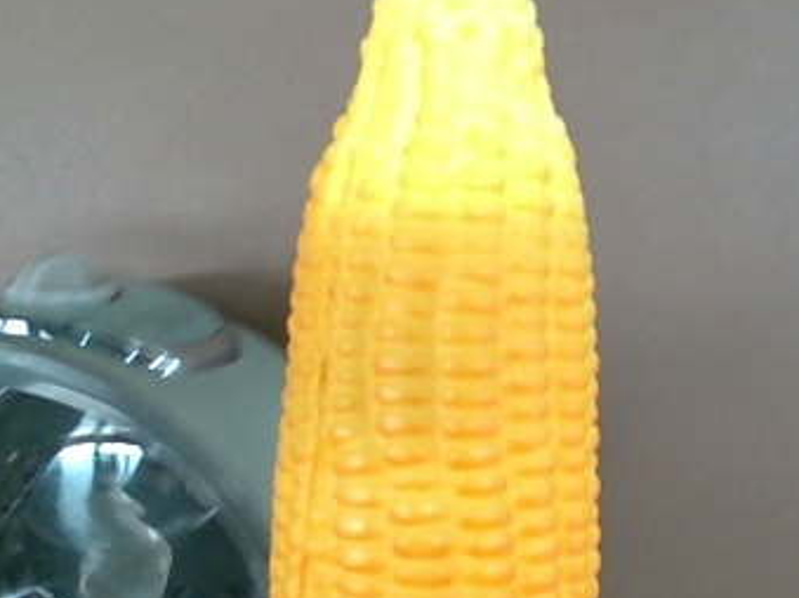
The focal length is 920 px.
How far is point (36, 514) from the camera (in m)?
0.38
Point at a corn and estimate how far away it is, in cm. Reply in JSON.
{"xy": [437, 441], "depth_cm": 12.6}
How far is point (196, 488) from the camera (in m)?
0.28
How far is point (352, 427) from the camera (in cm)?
12.8
